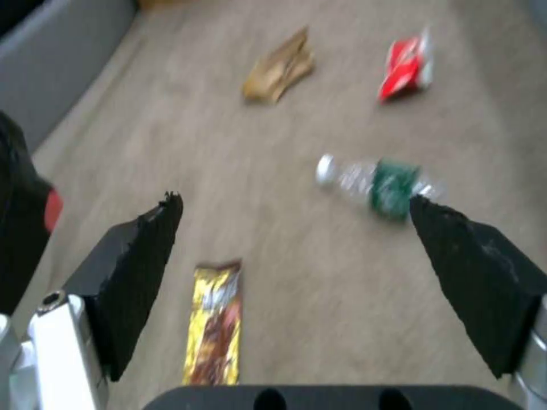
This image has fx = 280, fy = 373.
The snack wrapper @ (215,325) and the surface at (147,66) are 71.9 centimetres apart.
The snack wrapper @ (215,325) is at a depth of 38.0 centimetres.
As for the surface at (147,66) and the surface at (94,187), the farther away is the surface at (147,66).
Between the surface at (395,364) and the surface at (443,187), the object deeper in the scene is the surface at (443,187).
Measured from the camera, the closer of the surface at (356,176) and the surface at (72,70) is the surface at (356,176).
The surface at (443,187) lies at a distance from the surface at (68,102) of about 100.0 centimetres.
